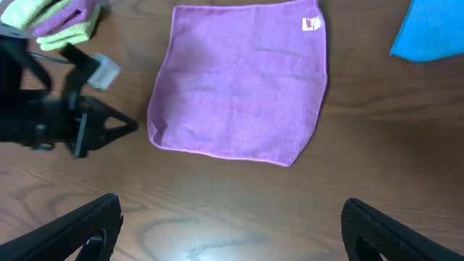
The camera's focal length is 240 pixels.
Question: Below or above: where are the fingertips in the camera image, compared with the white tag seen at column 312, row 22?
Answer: below

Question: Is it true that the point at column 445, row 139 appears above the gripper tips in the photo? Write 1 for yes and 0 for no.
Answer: 1

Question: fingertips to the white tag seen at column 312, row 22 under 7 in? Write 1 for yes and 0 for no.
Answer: 0

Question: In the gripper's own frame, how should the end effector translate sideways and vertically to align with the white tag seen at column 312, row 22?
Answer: 5.3 in right; 2.8 in up

